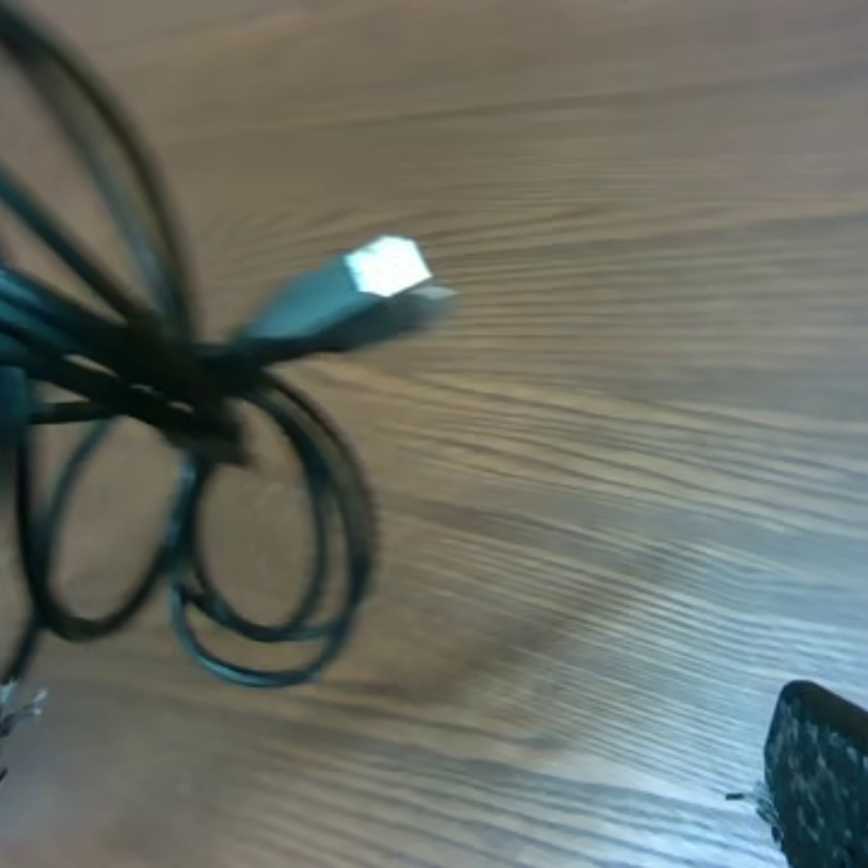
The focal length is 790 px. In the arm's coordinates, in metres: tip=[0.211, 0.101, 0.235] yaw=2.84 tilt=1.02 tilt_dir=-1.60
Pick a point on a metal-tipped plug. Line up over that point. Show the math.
Metal-tipped plug: at (367, 300)
Going straight down, the gripper lands at: (660, 832)
Gap right in the image ≈ -0.016 m
Gap up in the image ≈ 0.088 m
Image right, in the arm's axes = (cos(yaw), sin(yaw)) = (cos(2.84), sin(2.84)) = (-0.955, 0.297)
Image up, in the arm's axes = (-sin(yaw), cos(yaw)) = (-0.297, -0.955)
Move = gap right × image right + gap up × image up = -0.016 × (-0.955, 0.297) + 0.088 × (-0.297, -0.955) = (-0.011, -0.089) m
New position = tip + move = (0.211, 0.101) + (-0.011, -0.089) = (0.200, 0.012) m
Distance to move = √((-0.011)² + (-0.089)²) = 0.090 m
Lined up before the move (within 0.02 m)? 0.090 ≥ 0.02, so no
